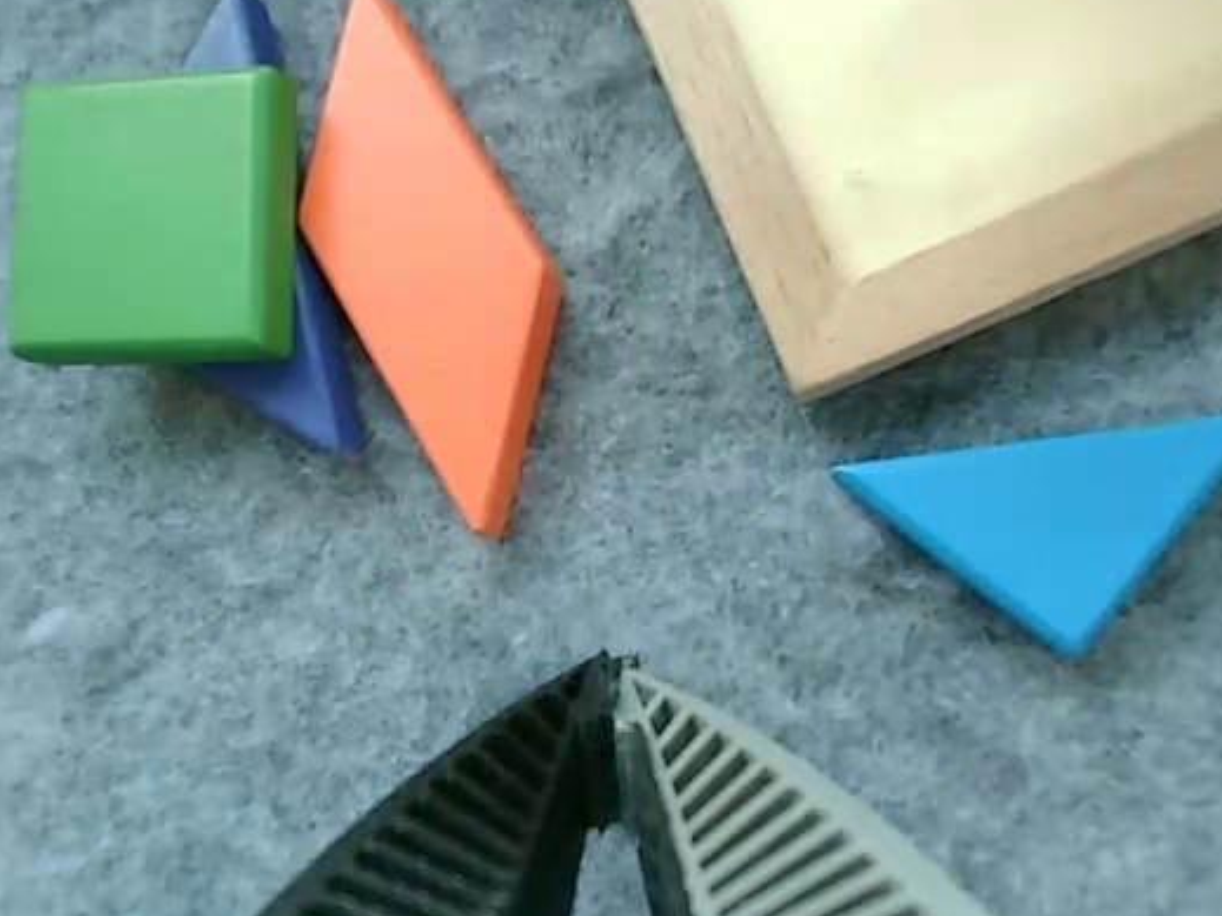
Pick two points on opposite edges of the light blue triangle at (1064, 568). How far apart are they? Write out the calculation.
True size ≈ 2.3 cm
Endpoints: (1047, 438), (1076, 653)
Size in the image = √((1076 − 1047)² + (653 − 438)²) = 217 px
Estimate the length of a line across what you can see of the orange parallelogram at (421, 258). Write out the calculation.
True size ≈ 2.5 cm
Endpoints: (340, 306), (517, 203)
Size in the image = √((517 − 340)² + (306 − 203)²) = 205 px
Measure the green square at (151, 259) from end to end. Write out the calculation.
True size ≈ 3.4 cm
Endpoints: (151, 78), (151, 363)
Size in the image = 363 − 78 = 285 px
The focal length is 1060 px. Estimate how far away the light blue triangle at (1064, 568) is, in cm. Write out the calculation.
Distance = focal length × true size ÷ size in the image = 1060 × 2.3 ÷ 217 = 11.2 cm
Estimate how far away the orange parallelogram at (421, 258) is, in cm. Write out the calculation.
Distance = focal length × true size ÷ size in the image = 1060 × 2.5 ÷ 205 = 12.9 cm
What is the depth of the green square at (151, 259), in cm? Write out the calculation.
Distance = focal length × true size ÷ size in the image = 1060 × 3.4 ÷ 285 = 12.6 cm
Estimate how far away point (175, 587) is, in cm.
14.2
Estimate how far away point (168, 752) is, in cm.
14.1
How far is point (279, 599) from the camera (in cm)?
13.9
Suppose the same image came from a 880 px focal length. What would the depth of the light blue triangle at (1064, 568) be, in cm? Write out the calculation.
Distance = focal length × true size ÷ size in the image = 880 × 2.3 ÷ 217 = 9.3 cm
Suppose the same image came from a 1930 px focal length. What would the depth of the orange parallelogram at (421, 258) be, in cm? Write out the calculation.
Distance = focal length × true size ÷ size in the image = 1930 × 2.5 ÷ 205 = 23.5 cm
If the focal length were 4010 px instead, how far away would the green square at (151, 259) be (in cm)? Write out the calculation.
Distance = focal length × true size ÷ size in the image = 4010 × 3.4 ÷ 285 = 47.8 cm
